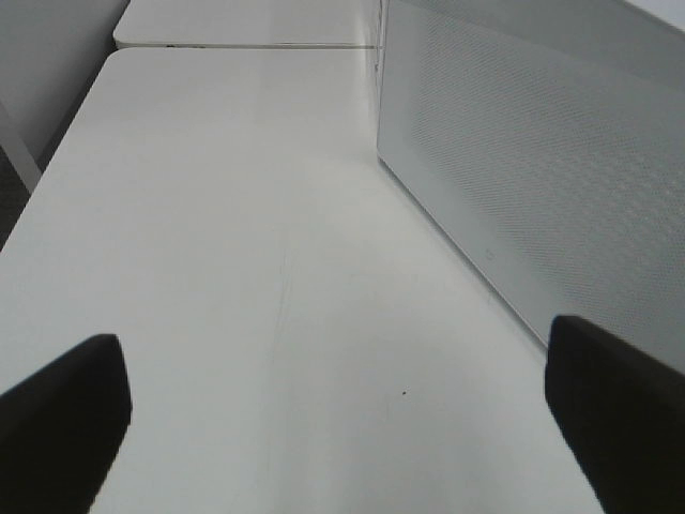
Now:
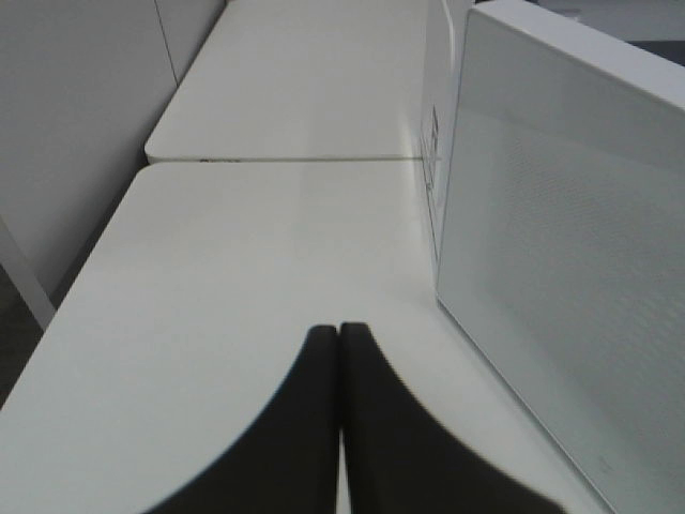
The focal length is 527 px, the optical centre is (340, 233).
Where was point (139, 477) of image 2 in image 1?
[131, 282]
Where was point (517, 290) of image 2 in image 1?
[434, 131]
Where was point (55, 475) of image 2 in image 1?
[60, 283]
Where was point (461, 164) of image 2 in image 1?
[393, 26]
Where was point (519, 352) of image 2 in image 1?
[436, 185]
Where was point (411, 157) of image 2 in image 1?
[363, 46]
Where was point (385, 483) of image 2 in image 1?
on the gripper
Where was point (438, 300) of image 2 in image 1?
[378, 157]
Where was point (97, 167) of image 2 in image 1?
[70, 47]
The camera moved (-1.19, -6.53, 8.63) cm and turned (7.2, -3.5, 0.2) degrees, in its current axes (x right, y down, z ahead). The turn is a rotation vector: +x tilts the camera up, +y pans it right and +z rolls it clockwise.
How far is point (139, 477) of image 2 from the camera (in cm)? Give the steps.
In image 1: (131, 282)
Lens distortion: small
Without the rotation = (131, 282) rotated by (-7.2, 3.5, -0.2) degrees = (164, 349)
Shift in y = 349 - 477 = -128 px
Pixels from centre = 349 - 233 = 116 px
Depth = (focal length × move down - pixels from centre × move ahead) / shift = (527 × (-6.53) - 116 × 8.63) / (-128) = (-3441.31 - 1001.08) / (-128) = -4442.39 / (-128) = 34.7 cm
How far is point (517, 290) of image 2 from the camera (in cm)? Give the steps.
In image 1: (434, 131)
Lens distortion: small
Without the rotation = (434, 131) rotated by (-7.2, 3.5, -0.2) degrees = (466, 197)
Shift in y = 197 - 290 = -93 px
Pixels from centre = 197 - 233 = -36 px
Depth = (focal length × move down - pixels from centre × move ahead) / shift = (527 × (-6.53) - (-36) × 8.63) / (-93) = (-3441.31 - (-310.68)) / (-93) = -3130.63 / (-93) = 33.7 cm
